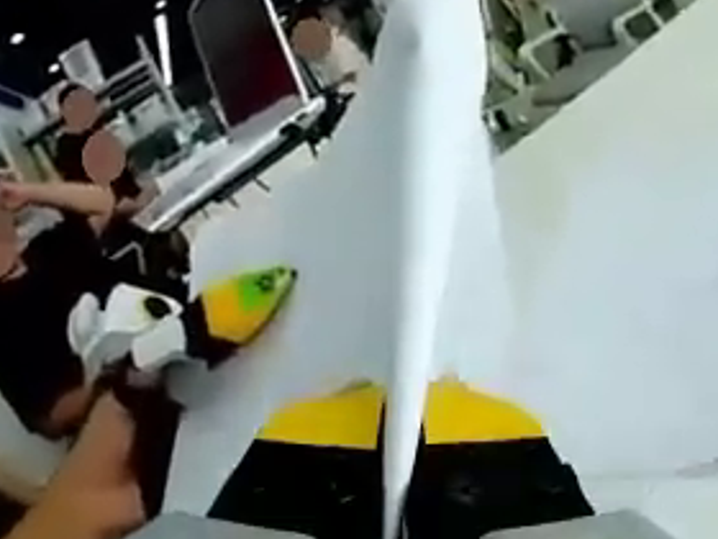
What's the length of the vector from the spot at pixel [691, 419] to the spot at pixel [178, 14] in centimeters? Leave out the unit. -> 516
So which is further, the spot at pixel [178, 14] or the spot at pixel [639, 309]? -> spot at pixel [178, 14]
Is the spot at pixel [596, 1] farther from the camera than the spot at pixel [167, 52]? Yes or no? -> No
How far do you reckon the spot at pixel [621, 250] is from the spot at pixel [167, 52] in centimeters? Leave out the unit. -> 499
